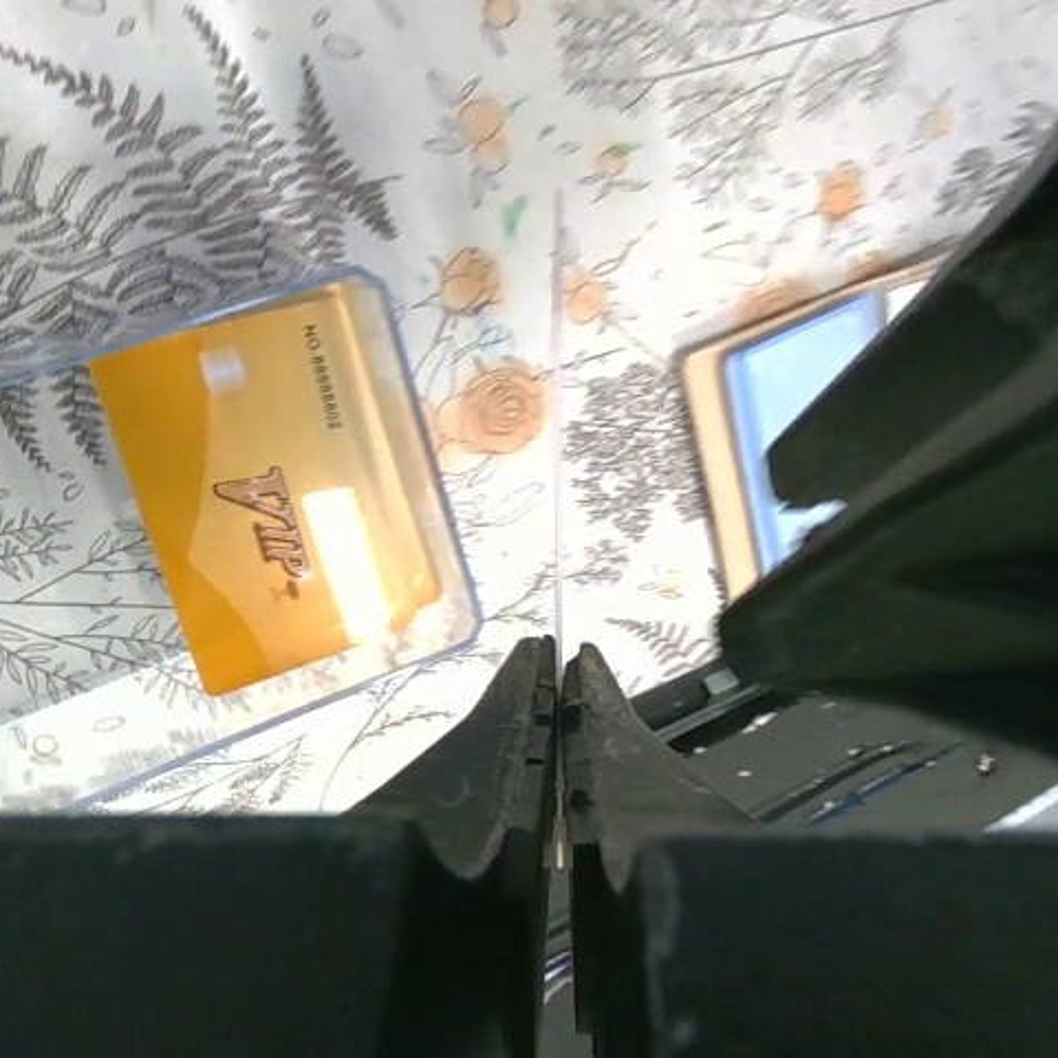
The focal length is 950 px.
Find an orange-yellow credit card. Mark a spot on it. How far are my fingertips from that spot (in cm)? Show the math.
Where the fingertips would meet: at (557, 658), depth ≈ 14.9 cm
Orange-yellow credit card: at (258, 408), depth ≈ 21.6 cm
Ahead = object depth - fingertip depth = 21.6 - 14.9 = 6.7 cm
Right of the fingertips ≈ -6.9 cm
Down from the fingertips ≈ -4.8 cm
Straight-line distance = sqrt(ahead^2 + right^2 + down^2) = sqrt(6.7^2 + (-6.9)^2 + (-4.8)^2) = 10.7 cm
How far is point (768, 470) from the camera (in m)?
0.192
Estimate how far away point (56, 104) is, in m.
0.221
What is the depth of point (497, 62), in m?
0.263
